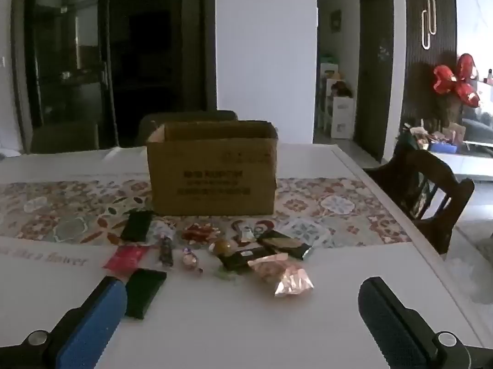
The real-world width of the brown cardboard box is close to 22.3 cm.
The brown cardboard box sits 48.5 cm from the camera.
